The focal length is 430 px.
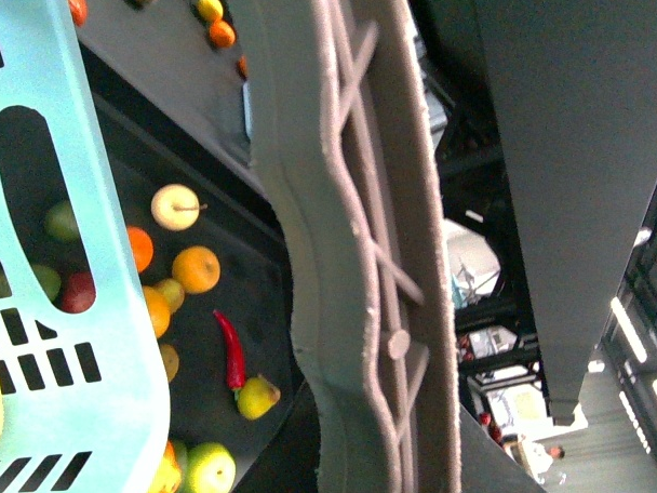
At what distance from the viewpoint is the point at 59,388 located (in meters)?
0.237

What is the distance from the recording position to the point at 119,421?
0.220 meters

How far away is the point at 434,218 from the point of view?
0.067m

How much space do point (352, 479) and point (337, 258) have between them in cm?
3.3

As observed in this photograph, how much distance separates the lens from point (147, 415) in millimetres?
217

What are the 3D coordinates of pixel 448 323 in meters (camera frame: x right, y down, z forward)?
(0.019, 0.012, 0.069)

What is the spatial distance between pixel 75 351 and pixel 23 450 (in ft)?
0.195

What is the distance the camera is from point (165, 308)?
0.626 metres

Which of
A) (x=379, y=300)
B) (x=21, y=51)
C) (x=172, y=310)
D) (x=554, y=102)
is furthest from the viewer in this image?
(x=172, y=310)

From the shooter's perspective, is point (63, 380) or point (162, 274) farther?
point (162, 274)

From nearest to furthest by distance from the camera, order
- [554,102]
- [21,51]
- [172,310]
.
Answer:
[21,51] → [554,102] → [172,310]

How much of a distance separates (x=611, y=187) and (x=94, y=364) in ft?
1.170

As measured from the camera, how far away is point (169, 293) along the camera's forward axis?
0.672 m

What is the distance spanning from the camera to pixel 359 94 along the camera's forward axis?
0.208 ft

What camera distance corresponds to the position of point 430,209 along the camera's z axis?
6.7cm

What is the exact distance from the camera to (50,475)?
8.40 inches

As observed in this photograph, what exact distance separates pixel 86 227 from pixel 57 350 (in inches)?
3.27

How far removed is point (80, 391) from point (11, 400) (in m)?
0.048

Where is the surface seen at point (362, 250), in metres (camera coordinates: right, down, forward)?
(0.005, 0.001, 0.062)

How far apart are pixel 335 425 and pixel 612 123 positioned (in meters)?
0.276

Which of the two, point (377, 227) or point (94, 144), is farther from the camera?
point (94, 144)

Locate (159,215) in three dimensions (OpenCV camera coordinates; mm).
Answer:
(-287, -52, 727)

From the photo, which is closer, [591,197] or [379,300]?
[379,300]
